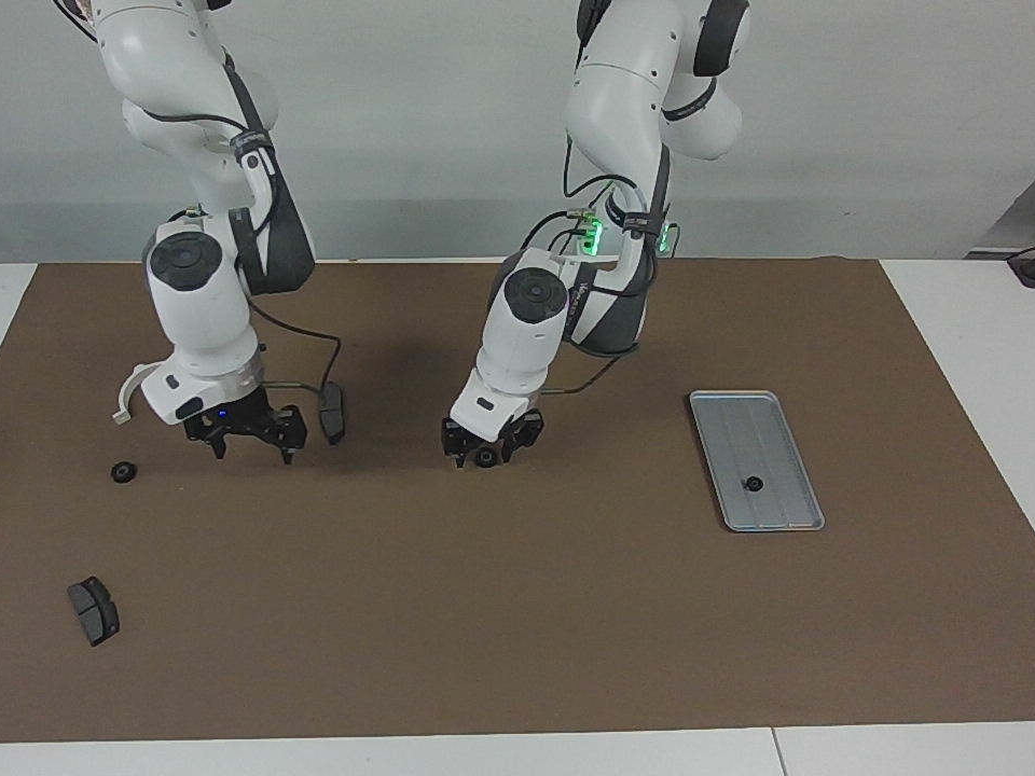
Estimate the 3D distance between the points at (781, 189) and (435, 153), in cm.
102.2
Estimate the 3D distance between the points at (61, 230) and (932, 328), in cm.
214.9
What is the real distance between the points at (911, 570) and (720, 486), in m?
0.269
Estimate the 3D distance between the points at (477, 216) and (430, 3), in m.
0.612
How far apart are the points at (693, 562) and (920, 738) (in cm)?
31.2
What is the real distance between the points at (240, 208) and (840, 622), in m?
0.908
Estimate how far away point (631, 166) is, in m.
0.764
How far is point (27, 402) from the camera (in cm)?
104.3
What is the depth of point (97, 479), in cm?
96.6
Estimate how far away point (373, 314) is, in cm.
117.0
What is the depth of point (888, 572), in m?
0.908
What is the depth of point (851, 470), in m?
0.998
